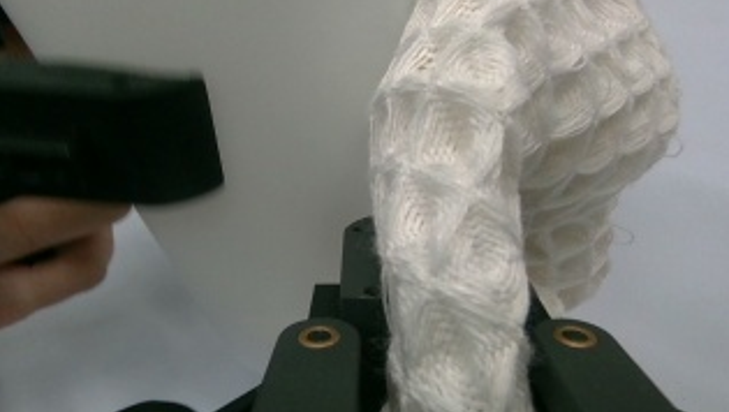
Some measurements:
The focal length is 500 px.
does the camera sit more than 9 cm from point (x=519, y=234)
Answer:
no
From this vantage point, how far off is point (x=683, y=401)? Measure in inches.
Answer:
6.0 in
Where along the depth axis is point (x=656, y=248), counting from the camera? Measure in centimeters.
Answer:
19.7 cm
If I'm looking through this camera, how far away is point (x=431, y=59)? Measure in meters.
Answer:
0.076 m
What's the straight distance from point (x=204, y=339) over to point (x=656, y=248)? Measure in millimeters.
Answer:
195 mm
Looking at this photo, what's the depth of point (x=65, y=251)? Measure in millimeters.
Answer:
171 mm
